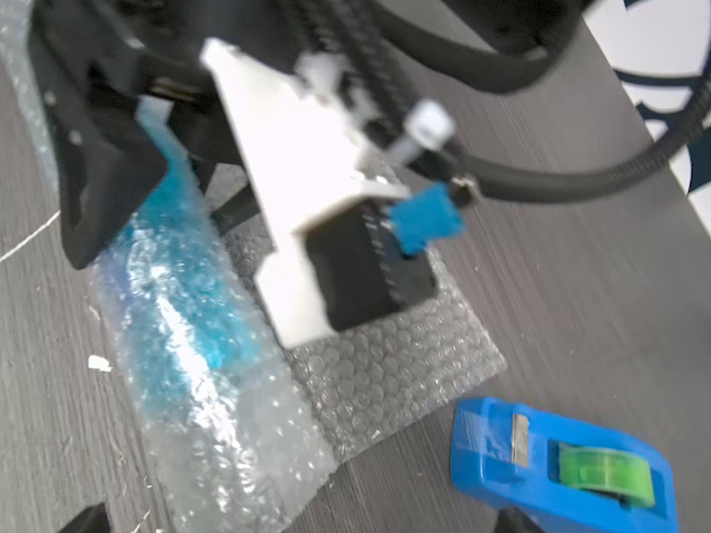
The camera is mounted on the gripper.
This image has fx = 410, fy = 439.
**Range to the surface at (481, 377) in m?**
0.279

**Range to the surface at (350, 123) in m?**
0.118

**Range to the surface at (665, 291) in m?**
0.398

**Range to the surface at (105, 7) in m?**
0.110

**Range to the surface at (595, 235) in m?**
0.389

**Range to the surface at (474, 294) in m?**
0.304

